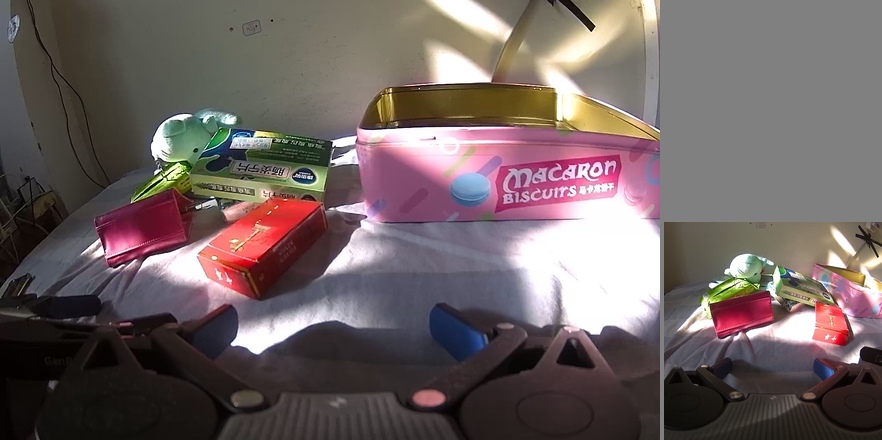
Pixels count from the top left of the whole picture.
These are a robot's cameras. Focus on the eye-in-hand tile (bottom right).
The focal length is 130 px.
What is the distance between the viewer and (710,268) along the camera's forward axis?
0.420 m

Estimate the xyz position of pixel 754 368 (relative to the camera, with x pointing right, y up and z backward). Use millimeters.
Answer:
(-23, -44, -144)

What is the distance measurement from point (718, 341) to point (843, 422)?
18.0 centimetres

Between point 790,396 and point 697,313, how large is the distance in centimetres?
25.4

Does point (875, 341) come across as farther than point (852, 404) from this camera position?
Yes

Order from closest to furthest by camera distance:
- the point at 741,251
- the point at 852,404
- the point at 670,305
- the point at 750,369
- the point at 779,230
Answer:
the point at 852,404
the point at 750,369
the point at 670,305
the point at 779,230
the point at 741,251

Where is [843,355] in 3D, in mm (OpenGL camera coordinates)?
(102, -36, -157)

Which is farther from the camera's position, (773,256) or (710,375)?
(773,256)

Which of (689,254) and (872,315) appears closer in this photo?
(872,315)

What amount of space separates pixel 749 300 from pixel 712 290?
0.141 m

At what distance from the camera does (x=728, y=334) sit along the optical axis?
183 millimetres

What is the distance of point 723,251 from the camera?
0.387 metres

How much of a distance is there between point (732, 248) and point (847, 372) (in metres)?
0.505

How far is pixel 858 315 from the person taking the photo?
23.2 cm

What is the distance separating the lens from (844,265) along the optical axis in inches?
17.40

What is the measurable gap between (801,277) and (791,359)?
18.0cm

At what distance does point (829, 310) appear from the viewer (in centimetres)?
20.7

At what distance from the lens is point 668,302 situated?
0.976 ft

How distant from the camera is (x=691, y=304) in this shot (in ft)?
0.895

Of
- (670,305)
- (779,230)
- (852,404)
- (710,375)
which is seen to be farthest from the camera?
(779,230)

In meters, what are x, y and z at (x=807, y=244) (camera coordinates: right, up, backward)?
(0.135, 0.336, -0.391)

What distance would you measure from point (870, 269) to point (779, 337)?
2.132 feet

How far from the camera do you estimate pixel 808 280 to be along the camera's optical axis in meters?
0.249
